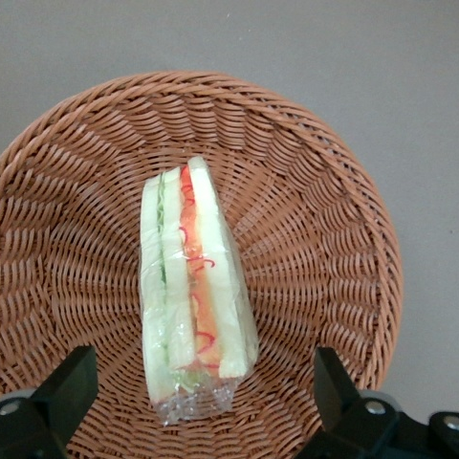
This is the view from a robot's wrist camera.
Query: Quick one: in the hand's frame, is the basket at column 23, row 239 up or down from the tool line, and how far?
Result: up: 0.031 metres
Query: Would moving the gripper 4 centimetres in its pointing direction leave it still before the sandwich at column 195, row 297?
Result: nope
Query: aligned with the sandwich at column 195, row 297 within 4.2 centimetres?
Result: yep
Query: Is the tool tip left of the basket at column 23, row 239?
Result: nope
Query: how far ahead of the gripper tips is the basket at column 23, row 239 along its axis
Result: ~0.108 metres
